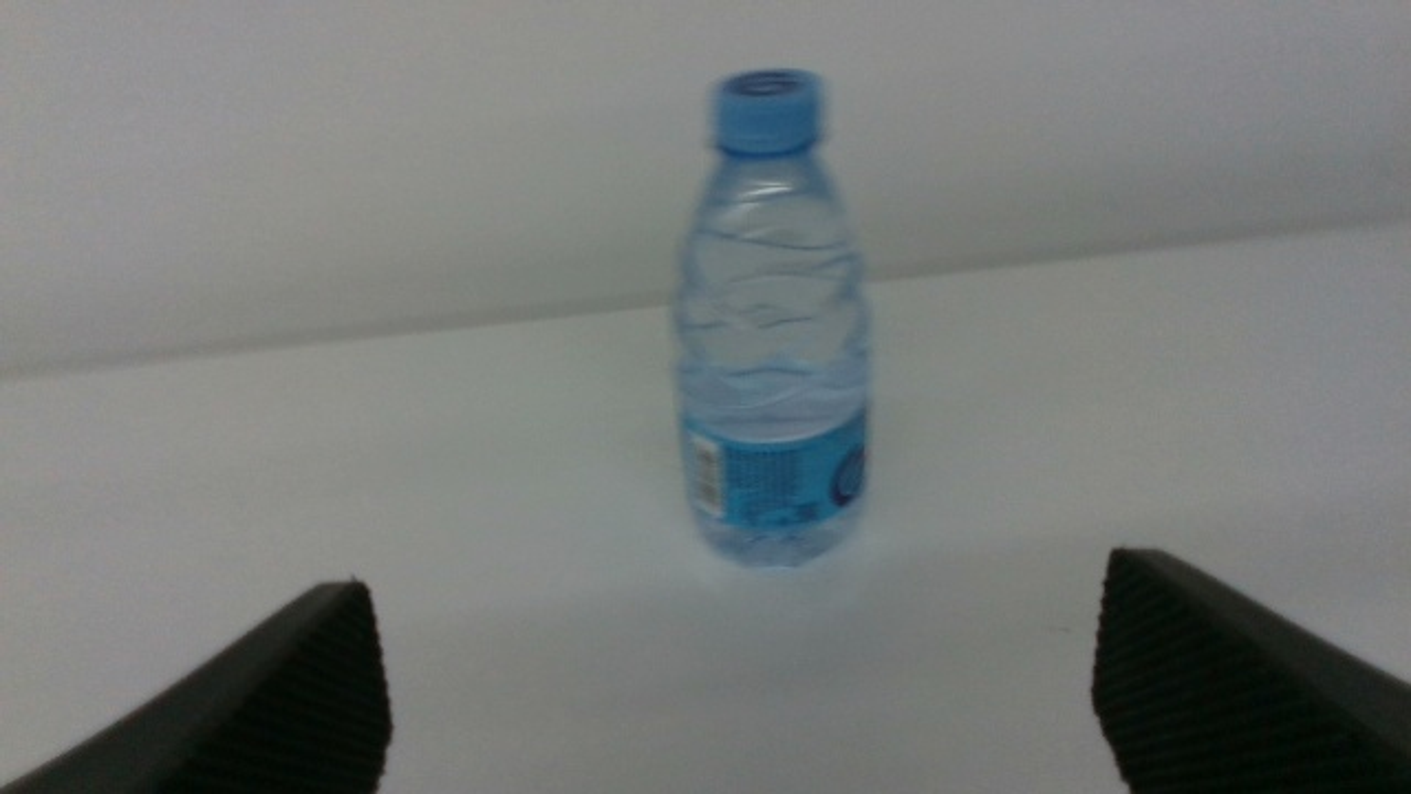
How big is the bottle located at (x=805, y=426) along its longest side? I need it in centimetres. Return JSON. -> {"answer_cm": 15.9}
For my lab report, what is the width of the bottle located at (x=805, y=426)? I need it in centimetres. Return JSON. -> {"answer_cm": 6.0}
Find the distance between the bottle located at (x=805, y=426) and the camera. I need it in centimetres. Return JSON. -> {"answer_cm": 30.3}
